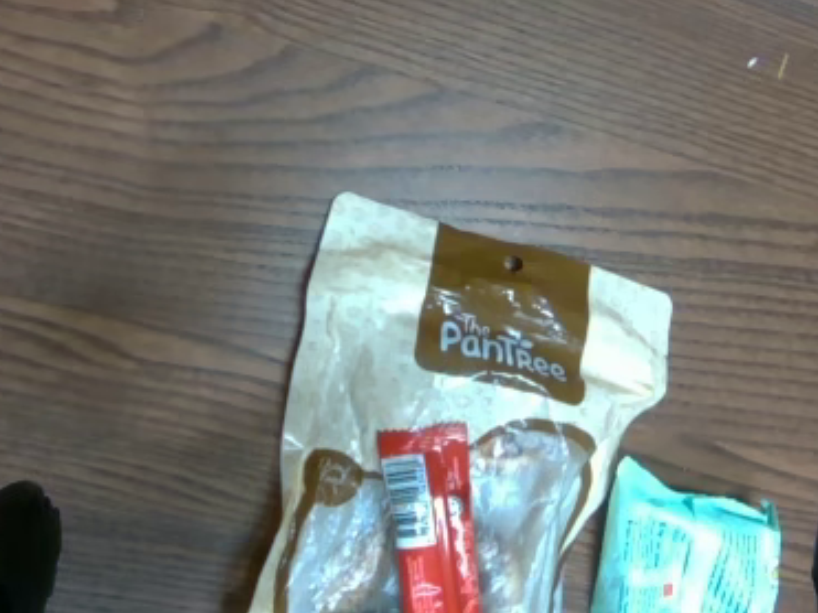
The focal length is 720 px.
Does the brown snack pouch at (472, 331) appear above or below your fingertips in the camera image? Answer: In the camera image, the brown snack pouch at (472, 331) is above the fingertips.
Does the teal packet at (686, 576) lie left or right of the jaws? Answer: I'd say right.
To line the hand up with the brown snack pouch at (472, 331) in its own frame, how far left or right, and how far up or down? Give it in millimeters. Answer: Go 17 mm right and 69 mm down.
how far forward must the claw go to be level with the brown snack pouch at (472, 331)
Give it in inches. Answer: 6.5 in from the fingertips.
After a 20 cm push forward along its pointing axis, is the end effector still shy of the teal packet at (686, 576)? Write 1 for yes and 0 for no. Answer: 0
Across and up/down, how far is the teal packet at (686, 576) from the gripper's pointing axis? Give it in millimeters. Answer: Move the gripper 105 mm right and 166 mm down.
